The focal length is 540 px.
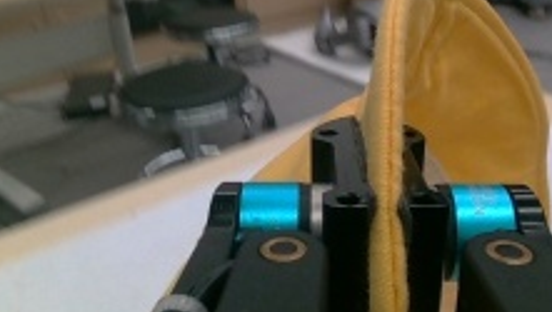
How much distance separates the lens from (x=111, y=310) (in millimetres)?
352

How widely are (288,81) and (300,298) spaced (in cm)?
241.7

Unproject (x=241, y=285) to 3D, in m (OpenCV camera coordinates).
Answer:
(-0.004, 0.016, 0.067)

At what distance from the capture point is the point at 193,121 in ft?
4.10

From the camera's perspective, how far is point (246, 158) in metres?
0.53

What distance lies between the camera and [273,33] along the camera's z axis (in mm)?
3066

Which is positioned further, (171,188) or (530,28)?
(530,28)

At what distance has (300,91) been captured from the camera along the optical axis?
7.699 ft

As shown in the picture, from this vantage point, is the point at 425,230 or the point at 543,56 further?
the point at 543,56

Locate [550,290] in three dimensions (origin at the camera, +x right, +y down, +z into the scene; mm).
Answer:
(33, 16, 64)

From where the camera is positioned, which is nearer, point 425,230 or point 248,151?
point 425,230

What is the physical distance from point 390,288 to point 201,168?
45.3 centimetres

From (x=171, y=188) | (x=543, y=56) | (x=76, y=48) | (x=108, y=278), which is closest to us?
(x=108, y=278)

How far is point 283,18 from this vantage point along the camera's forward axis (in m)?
3.08

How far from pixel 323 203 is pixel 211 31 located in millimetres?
1681

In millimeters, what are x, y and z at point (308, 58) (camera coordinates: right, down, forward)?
(159, -471, 2600)

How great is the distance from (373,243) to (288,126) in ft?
6.48

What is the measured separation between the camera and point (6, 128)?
2190 millimetres

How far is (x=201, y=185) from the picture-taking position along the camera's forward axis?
483 mm

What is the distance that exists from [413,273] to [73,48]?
1978mm

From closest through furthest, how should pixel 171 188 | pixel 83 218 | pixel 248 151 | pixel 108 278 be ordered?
1. pixel 108 278
2. pixel 83 218
3. pixel 171 188
4. pixel 248 151

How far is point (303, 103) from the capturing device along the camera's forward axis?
222.2 cm

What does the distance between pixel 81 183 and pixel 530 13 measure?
2.83 meters
